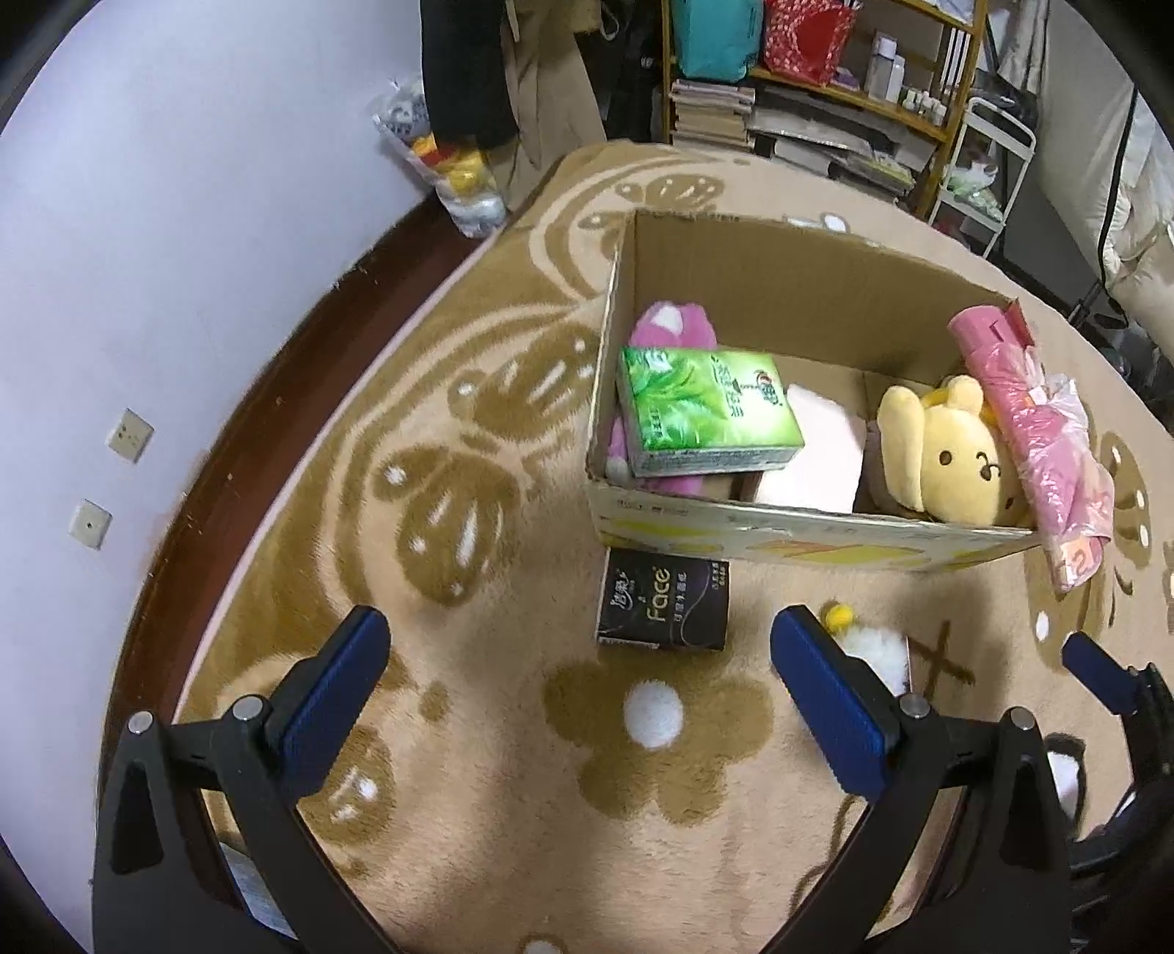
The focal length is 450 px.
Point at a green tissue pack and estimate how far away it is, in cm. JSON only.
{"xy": [705, 419], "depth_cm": 17.2}
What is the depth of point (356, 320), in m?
1.00
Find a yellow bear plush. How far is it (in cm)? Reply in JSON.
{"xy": [947, 463], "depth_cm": 14.8}
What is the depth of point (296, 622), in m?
0.24
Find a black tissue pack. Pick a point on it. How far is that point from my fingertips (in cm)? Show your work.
Where the fingertips would meet: at (580, 597), depth ≈ 13.1 cm
Black tissue pack: at (665, 599), depth ≈ 21.2 cm
Ahead = object depth − fingertip depth = 21.2 − 13.1 = 8.1 cm
Right of the fingertips ≈ 4.1 cm
Down from the fingertips ≈ 2.3 cm
Distance = √(ahead² + right² + down²) = √(8.1² + 4.1² + 2.3²) = 9.4 cm
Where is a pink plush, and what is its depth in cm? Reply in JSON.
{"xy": [672, 331], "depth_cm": 21.4}
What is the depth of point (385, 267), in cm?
101.8
